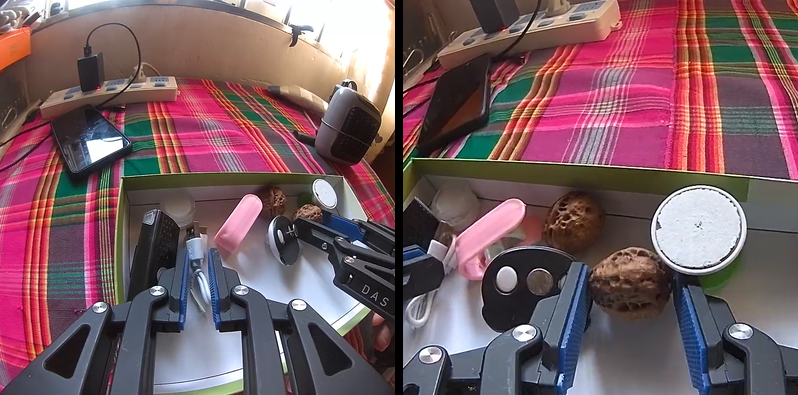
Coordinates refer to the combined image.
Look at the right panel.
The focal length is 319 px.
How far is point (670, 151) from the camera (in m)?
0.182
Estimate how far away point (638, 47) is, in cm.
27.9
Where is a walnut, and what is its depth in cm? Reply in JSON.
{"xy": [631, 290], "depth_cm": 10.6}
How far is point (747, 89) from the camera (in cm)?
20.8
